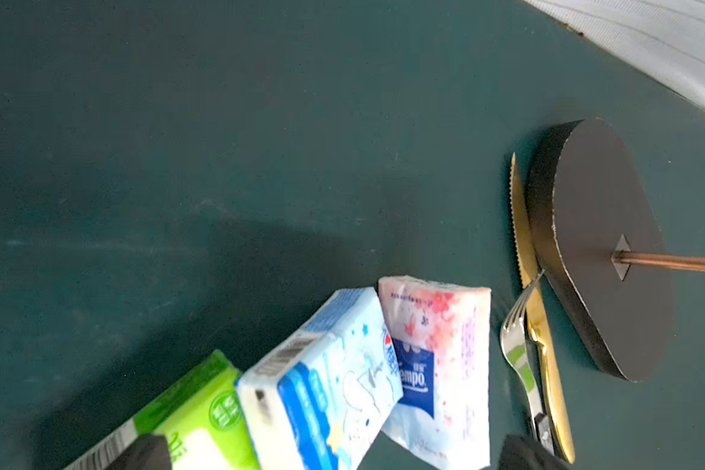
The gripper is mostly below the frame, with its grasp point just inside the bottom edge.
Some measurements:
**Measure the gap from the fingertips to the light blue pack at (321,402). (in m)**
0.043 m.

